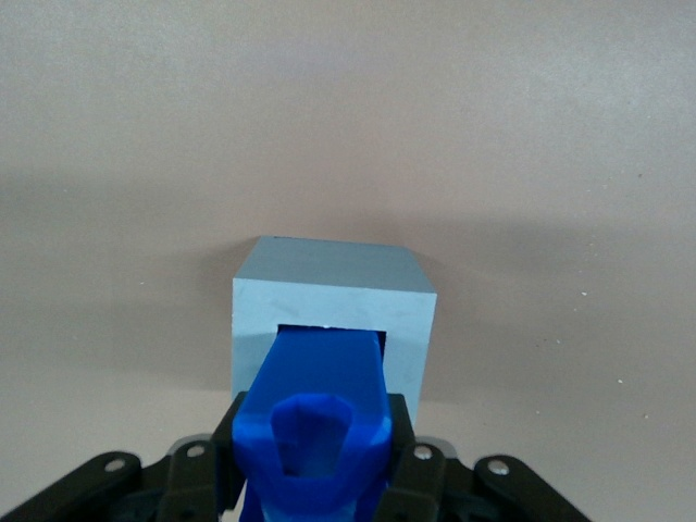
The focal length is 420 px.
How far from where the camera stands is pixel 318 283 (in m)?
0.187

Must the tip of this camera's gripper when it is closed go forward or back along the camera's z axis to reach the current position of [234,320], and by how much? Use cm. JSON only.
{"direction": "forward", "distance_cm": 3.0}

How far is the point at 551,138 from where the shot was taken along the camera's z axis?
9.75 inches

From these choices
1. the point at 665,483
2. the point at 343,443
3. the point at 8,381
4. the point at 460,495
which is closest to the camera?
the point at 460,495

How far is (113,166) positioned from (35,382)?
0.515 ft

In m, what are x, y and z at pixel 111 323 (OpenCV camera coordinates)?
(-0.154, 0.040, 0.266)

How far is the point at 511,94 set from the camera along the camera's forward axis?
0.785 feet

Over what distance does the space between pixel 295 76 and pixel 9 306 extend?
0.740 ft

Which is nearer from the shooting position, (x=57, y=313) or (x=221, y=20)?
(x=221, y=20)

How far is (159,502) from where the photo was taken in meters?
0.080

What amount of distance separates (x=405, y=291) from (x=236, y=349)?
80mm

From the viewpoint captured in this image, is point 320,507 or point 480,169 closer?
point 320,507

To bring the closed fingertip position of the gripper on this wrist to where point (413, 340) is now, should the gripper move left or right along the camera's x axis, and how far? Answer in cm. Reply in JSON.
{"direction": "right", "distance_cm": 3.8}

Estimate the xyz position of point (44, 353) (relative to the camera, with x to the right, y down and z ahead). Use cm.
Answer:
(-20.0, 6.0, 26.9)

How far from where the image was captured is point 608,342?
290 mm

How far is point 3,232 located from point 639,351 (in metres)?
0.421

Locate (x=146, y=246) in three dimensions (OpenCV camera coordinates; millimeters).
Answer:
(-125, -9, 252)

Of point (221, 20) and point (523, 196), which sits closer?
point (221, 20)

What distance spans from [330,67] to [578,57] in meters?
0.141

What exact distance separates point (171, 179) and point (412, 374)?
0.173 metres

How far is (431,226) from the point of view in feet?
0.850

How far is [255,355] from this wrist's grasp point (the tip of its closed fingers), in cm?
5.0

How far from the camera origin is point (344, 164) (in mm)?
245

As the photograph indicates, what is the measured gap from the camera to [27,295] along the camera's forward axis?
0.257m

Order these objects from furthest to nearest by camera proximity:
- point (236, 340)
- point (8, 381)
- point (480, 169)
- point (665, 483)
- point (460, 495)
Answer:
point (665, 483)
point (8, 381)
point (480, 169)
point (236, 340)
point (460, 495)

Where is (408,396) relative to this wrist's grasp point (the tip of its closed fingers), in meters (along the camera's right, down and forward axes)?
(0.037, 0.012, 0.048)

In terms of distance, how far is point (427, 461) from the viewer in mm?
102
